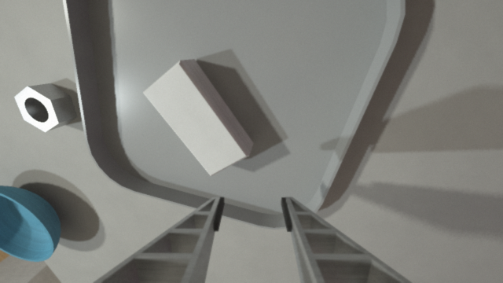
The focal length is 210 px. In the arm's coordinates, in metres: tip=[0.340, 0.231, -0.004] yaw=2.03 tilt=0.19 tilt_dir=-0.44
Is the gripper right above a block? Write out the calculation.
Block: pixel (200, 116)
Going straight down, the gripper lands at: (262, 158)
Offset right in the image ~ -0.038 m
Offset up in the image ~ 0.040 m
Image right, in the arm's axes = (cos(yaw), sin(yaw)) = (cos(2.03), sin(2.03)) = (-0.443, 0.896)
Image up, in the arm's axes = (-sin(yaw), cos(yaw)) = (-0.896, -0.443)
Move = offset right * image right + offset up * image up = -0.038 * (-0.443, 0.896) + 0.040 * (-0.896, -0.443) = (-0.019, -0.052) m
New position = tip + move = (0.340, 0.231) + (-0.019, -0.052) = (0.321, 0.179) m
Length of the move = sqrt((-0.019)**2 + (-0.052)**2) = 0.055 m
Lined up (within 0.02 m)? 0.055 >= 0.02, so no
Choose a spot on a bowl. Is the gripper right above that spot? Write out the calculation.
Bowl: pixel (24, 227)
Going straight down, the gripper lands at: (262, 158)
Offset right in the image ~ -0.284 m
Offset up in the image ~ -0.115 m
Image right, in the arm's axes = (cos(yaw), sin(yaw)) = (cos(2.03), sin(2.03)) = (-0.443, 0.896)
Image up, in the arm's axes = (-sin(yaw), cos(yaw)) = (-0.896, -0.443)
Move = offset right * image right + offset up * image up = -0.284 * (-0.443, 0.896) + (-0.115) * (-0.896, -0.443) = (0.229, -0.204) m
New position = tip + move = (0.340, 0.231) + (0.229, -0.204) = (0.569, 0.027) m
Length of the move = sqrt(0.229**2 + (-0.204)**2) = 0.307 m
Lined up (within 0.02 m)? 0.307 >= 0.02, so no
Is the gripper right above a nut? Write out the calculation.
Nut: pixel (52, 101)
Going straight down, the gripper lands at: (262, 158)
Offset right in the image ~ -0.163 m
Offset up in the image ~ 0.044 m
Image right, in the arm's axes = (cos(yaw), sin(yaw)) = (cos(2.03), sin(2.03)) = (-0.443, 0.896)
Image up, in the arm's axes = (-sin(yaw), cos(yaw)) = (-0.896, -0.443)
Move = offset right * image right + offset up * image up = -0.163 * (-0.443, 0.896) + 0.044 * (-0.896, -0.443) = (0.033, -0.166) m
New position = tip + move = (0.340, 0.231) + (0.033, -0.166) = (0.373, 0.065) m
Length of the move = sqrt(0.033**2 + (-0.166)**2) = 0.169 m
Lined up (within 0.02 m)? 0.169 >= 0.02, so no
